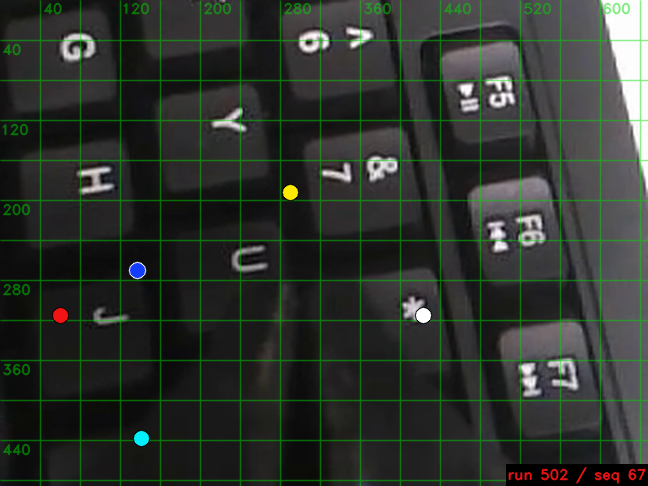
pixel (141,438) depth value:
0.08 metres
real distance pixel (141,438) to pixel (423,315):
0.06 metres
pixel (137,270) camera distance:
0.14 metres
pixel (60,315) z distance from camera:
0.14 metres
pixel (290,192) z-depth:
0.14 metres
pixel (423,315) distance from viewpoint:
0.14 metres
